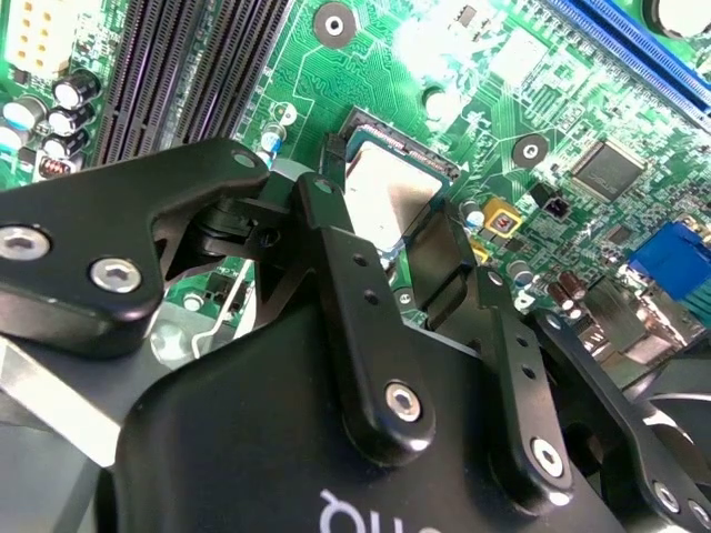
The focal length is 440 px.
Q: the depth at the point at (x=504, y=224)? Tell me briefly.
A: Depth: 6.2in.
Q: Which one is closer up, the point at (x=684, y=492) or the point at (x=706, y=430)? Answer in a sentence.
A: The point at (x=684, y=492) is closer.
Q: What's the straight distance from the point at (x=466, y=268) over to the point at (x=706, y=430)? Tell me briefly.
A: Somewhere around 3.3in.
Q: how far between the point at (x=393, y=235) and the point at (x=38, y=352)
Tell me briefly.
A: Somewhere around 4.6in.
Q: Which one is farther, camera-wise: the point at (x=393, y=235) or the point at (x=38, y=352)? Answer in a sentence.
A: It would be the point at (x=393, y=235).
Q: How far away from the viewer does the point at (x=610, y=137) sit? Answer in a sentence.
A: The point at (x=610, y=137) sits about 5.7in away.
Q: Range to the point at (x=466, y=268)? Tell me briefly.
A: Somewhere near 5.1in.
